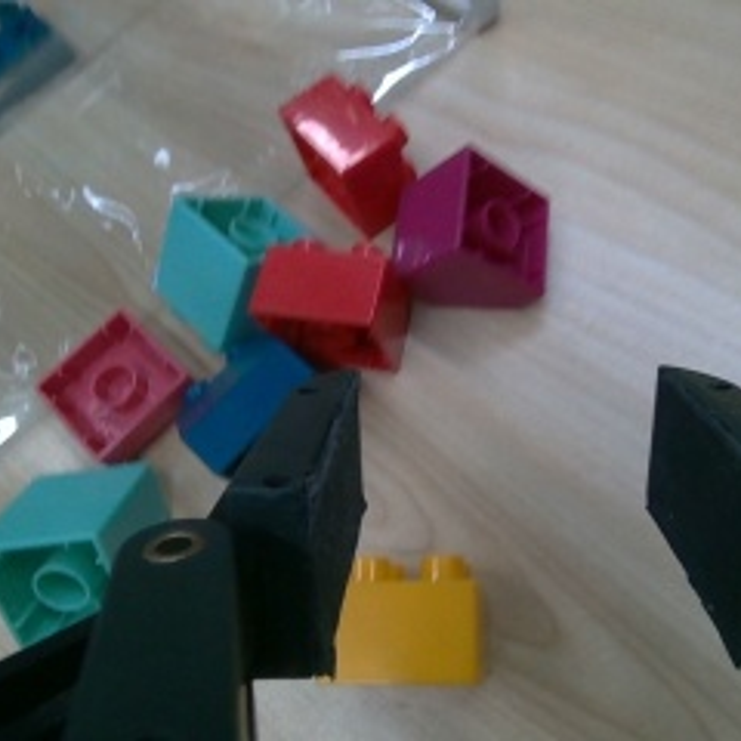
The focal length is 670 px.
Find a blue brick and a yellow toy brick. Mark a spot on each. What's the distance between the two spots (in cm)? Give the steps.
Blue brick: pixel (220, 233), depth ~ 16.9 cm
Yellow toy brick: pixel (412, 619), depth ~ 14.1 cm
Gap in the image plane ~ 10.0 cm
Depth gap = 16.9 - 14.1 = 2.8 cm
Total distance = sqrt(gap in the image plane**2 + depth gap**2) = sqrt(10.0**2 + 2.8**2) = 10.4 cm
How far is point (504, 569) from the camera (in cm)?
16.2
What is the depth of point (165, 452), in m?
0.182
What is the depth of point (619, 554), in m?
0.160
